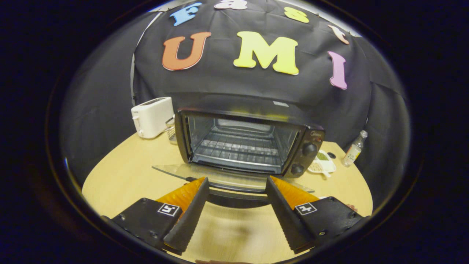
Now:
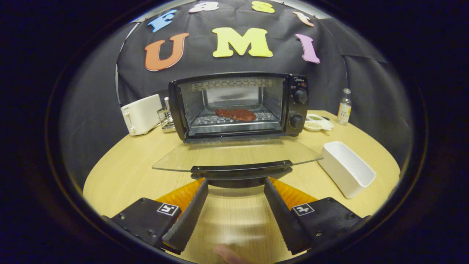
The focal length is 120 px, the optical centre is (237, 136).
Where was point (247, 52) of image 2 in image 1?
[271, 65]
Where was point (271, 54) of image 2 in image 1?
[296, 72]
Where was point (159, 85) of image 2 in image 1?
[174, 87]
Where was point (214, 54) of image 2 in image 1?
[234, 62]
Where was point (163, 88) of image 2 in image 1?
[178, 90]
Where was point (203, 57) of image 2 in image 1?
[223, 63]
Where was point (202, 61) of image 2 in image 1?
[221, 68]
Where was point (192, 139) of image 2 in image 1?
[195, 164]
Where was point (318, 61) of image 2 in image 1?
[345, 87]
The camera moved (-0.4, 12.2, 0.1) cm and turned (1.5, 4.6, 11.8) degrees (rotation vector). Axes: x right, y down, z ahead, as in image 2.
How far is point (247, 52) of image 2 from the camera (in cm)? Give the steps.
Match in image 1: (271, 65)
Lens distortion: too large to triangulate
Depth by eye ≈ 51.8 cm
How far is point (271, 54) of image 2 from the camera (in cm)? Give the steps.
Match in image 1: (296, 72)
Lens distortion: too large to triangulate
Depth by eye ≈ 52.5 cm
